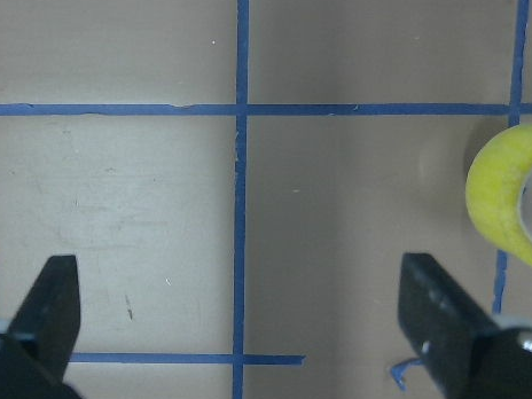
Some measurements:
What direction, left or right, puts the gripper in line with the tape at column 505, row 162?
right
Moving forward 50 cm along where it's aimed, does the hand stay short of the tape at column 505, row 162? Write 1 for yes and 0 for no.
0
